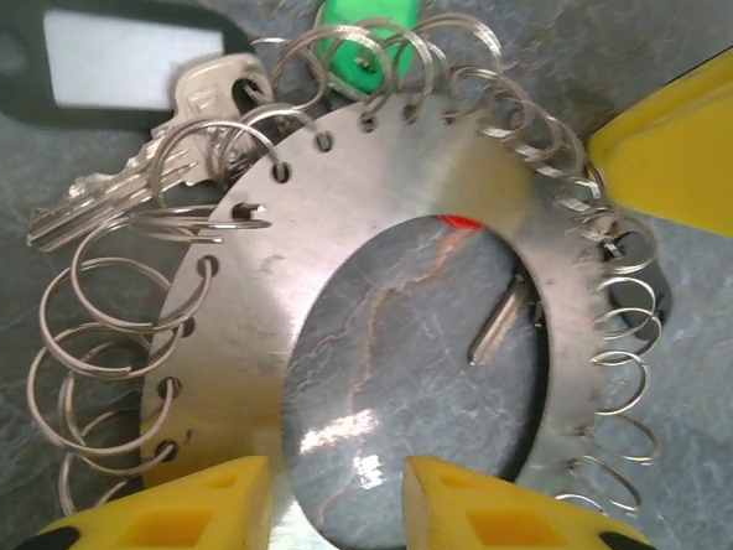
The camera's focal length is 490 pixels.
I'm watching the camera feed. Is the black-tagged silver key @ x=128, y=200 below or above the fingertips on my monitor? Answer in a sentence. In the 2D image, the black-tagged silver key @ x=128, y=200 is above the fingertips.
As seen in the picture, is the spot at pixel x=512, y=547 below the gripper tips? Yes.
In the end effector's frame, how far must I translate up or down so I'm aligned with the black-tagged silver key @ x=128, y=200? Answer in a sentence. The TCP, moving up or down in the gripper's frame to center on the black-tagged silver key @ x=128, y=200, needs to go 5.0 cm up.
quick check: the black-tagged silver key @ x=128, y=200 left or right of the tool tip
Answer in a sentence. Aligning the TCP with the black-tagged silver key @ x=128, y=200 requires a shift to the left.
